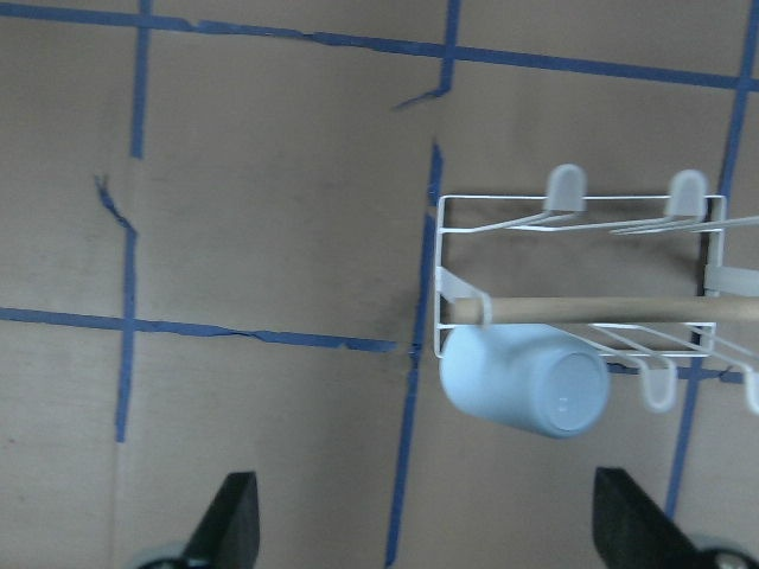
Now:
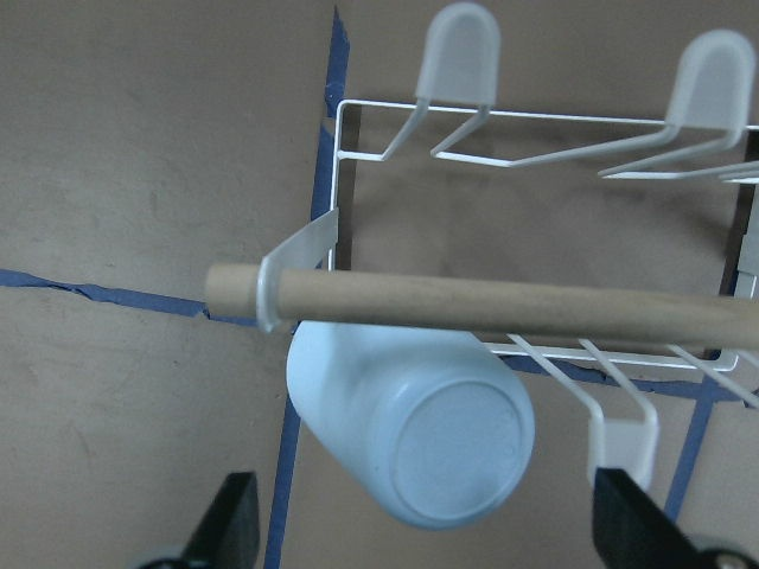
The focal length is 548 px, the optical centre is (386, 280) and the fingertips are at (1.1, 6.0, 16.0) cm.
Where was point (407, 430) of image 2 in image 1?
[548, 380]
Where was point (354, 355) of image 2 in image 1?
[502, 346]
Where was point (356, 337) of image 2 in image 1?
[500, 337]
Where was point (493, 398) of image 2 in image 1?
[588, 362]
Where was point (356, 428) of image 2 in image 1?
[515, 384]
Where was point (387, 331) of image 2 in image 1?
[520, 332]
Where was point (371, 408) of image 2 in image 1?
[527, 370]
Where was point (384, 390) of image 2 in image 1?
[532, 360]
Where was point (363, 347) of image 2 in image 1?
[508, 342]
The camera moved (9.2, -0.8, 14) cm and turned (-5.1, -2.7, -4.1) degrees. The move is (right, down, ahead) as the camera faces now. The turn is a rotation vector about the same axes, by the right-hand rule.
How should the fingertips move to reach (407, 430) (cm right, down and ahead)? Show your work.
Match in image 1: (548, 380)
Lens distortion: small
With the camera's turn undone = (548, 380) rotated by (5.1, 2.7, 4.1) degrees = (568, 344)
Shift in x = 568 - 407 = 161 px
Pixels from centre = 568 - 386 = 182 px
Depth = (focal length · move right - pixels from centre · move ahead) / shift = (548 · 9.2 - 182 · 14) / 161 = (5041.6 - 2548) / 161 = 2493.6 / 161 = 15.5 cm
Right of the camera = (x - centre x) · depth / focal length = (407 - 386) · 15.5 / 548 = 0.6 cm
Down from the camera = (y - centre y) · depth / focal length = (430 - 280) · 15.5 / 548 = 4.2 cm
Offset = (right, down, depth) - fingertips = (0.6, 4.2, 15.5) - (1.1, 6.0, 16.0) = (-0.5, -1.8, -0.5) cm
Between the fingers? no
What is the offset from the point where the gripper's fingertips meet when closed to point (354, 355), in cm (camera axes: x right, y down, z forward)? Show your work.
Match in image 1: (502, 346)
Lens distortion: small
With the camera's turn undone = (502, 346) rotated by (5.1, 2.7, 4.1) degrees = (525, 306)
Shift in x = 525 - 354 = 171 px
Pixels from centre = 525 - 386 = 139 px
Depth = (focal length · move right - pixels from centre · move ahead) / shift = (548 · 9.2 - 139 · 14) / 171 = (5041.6 - 1946) / 171 = 3095.6 / 171 = 18.1 cm
Right of the camera = (x - centre x) · depth / focal length = (354 - 386) · 18.1 / 548 = -1.1 cm
Down from the camera = (y - centre y) · depth / focal length = (355 - 280) · 18.1 / 548 = 2.5 cm
Offset = (right, down, depth) - fingertips = (-1.1, 2.5, 18.1) - (1.1, 6.0, 16.0) = (-2.2, -3.5, 2.1) cm
Between the fingers? no
